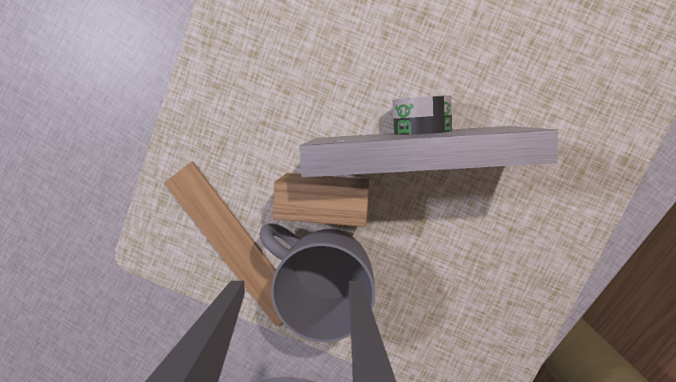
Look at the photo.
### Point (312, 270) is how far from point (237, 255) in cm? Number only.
6.9

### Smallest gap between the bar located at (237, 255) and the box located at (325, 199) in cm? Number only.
4.3

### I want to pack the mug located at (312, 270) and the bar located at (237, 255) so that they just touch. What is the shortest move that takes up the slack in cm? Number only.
1.1

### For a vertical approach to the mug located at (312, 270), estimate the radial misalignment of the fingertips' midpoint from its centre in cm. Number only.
6.1

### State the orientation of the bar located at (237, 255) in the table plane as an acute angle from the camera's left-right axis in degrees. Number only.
54

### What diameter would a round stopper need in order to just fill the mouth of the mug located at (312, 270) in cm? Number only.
7.3

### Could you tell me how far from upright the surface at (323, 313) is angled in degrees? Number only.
6

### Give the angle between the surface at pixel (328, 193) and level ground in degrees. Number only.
0

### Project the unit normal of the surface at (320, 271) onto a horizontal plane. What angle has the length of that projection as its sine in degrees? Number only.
0

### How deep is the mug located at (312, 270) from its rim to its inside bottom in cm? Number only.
6.4

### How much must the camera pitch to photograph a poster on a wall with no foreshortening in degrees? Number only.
80

